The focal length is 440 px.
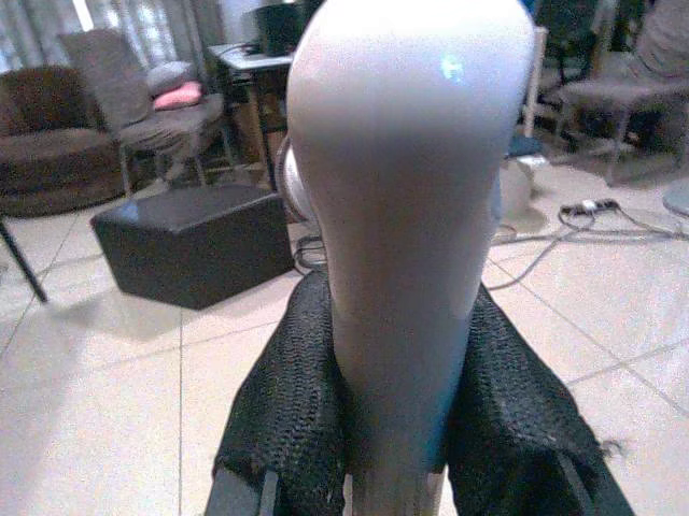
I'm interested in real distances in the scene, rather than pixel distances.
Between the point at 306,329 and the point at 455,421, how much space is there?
0.027 meters

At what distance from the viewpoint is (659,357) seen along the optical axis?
1.017m

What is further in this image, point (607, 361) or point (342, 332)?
point (607, 361)

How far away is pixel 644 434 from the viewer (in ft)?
2.822

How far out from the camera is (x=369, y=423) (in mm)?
64

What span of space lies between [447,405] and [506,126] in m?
0.042

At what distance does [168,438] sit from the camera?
3.072ft

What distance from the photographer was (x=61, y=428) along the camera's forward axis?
976 mm

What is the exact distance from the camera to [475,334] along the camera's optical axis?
2.72 inches

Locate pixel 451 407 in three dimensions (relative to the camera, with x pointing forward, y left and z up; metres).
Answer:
(0.066, -0.015, -0.022)

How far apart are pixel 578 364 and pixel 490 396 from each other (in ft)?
3.636

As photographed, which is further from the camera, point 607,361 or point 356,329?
point 607,361

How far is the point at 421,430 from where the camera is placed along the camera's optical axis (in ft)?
0.211

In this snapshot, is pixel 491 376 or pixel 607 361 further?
pixel 607 361

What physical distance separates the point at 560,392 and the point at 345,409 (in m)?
0.031

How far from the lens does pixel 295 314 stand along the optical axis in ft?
0.236

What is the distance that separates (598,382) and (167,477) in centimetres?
93.0

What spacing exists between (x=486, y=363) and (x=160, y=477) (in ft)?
3.219

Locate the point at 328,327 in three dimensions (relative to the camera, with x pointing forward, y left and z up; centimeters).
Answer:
(6.7, 0.3, -1.1)

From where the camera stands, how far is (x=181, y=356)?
1.147m

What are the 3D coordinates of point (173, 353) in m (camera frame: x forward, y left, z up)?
(1.157, 0.462, -0.251)
